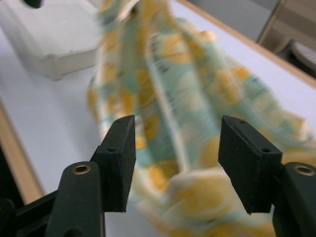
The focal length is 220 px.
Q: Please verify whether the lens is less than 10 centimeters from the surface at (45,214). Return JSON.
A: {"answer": true}
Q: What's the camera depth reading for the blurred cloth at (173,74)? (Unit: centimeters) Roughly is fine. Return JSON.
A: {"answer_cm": 21}
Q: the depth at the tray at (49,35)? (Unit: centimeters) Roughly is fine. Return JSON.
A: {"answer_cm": 39}
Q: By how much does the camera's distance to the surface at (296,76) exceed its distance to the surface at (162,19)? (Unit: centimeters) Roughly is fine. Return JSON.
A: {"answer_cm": 24}
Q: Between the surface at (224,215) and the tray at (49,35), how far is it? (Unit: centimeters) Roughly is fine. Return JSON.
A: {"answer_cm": 41}
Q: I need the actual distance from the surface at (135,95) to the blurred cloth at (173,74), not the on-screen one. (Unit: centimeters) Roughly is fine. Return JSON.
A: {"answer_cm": 4}
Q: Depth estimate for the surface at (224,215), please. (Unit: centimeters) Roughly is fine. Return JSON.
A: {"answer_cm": 14}
